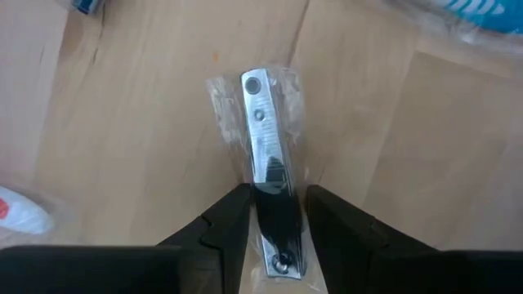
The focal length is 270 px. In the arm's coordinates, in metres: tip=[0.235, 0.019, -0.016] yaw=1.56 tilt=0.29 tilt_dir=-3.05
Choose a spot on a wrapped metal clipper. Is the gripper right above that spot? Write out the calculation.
Wrapped metal clipper: at (266, 154)
Going straight down, the gripper lands at: (285, 194)
Error right in the image ≈ -0.008 m
Error up in the image ≈ 0.017 m
Image right, in the arm's axes = (cos(yaw), sin(yaw)) = (cos(1.56), sin(1.56)) = (0.011, 1.000)
Image up, in the arm's axes = (-sin(yaw), cos(yaw)) = (-1.000, 0.011)
Move = error right · image right + error up · image up = -0.008 · (0.011, 1.000) + 0.017 · (-1.000, 0.011) = (-0.017, -0.008) m
Target = tip + move = (0.235, 0.019) + (-0.017, -0.008) = (0.218, 0.011) m
Length of the move = √((-0.017)² + (-0.008)²) = 0.019 m
Lined up (within 0.02 m)? 0.019 < 0.02, so yes
